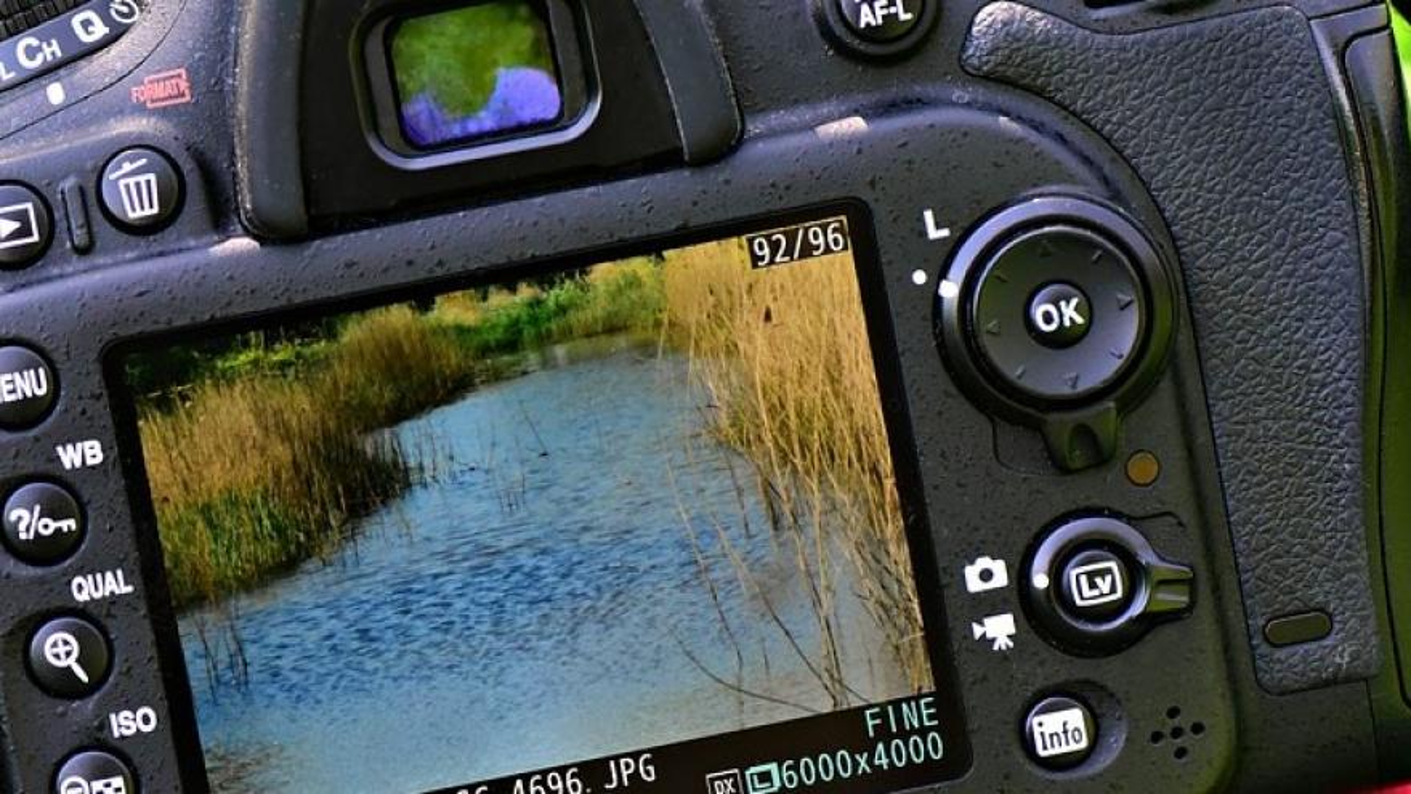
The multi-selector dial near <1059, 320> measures 2 cm across.
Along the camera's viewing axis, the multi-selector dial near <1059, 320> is 22 cm out.
